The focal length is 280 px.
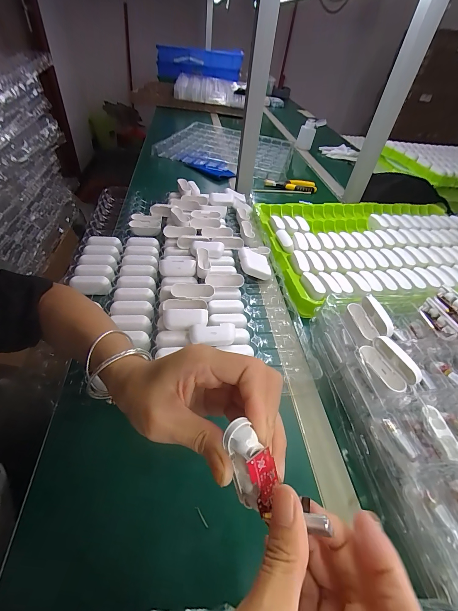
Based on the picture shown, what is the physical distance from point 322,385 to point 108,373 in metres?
0.31

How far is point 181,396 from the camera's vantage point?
184 mm

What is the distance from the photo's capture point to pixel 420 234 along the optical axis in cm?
66.6

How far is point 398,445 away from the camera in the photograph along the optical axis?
0.997 feet

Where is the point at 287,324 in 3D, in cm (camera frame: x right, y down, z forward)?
(9.9, 3.3, 47.0)

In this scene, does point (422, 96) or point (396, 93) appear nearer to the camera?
point (396, 93)

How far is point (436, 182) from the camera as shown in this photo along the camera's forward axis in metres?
0.93

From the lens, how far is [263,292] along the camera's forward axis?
518 mm

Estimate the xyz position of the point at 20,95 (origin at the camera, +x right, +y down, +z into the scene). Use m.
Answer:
(-0.626, -0.631, 0.835)

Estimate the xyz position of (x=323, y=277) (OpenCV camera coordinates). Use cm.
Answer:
(18.0, -5.2, 52.6)

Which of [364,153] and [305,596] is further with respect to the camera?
[364,153]

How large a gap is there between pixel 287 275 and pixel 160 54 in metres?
2.00

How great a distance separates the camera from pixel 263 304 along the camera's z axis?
1.632 ft

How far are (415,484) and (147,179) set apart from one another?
1111 millimetres

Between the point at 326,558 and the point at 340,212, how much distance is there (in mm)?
769

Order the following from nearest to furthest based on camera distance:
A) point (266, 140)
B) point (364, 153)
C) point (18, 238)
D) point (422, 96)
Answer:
point (364, 153)
point (18, 238)
point (266, 140)
point (422, 96)

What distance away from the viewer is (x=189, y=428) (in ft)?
0.56

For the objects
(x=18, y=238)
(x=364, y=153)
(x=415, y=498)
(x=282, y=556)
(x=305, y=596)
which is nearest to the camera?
(x=282, y=556)

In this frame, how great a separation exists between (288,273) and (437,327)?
0.828ft

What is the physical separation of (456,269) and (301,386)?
0.45 m

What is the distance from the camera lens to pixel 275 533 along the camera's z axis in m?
0.13

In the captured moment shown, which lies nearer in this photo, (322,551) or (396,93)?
(322,551)

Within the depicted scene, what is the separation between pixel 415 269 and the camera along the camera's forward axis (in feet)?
1.87
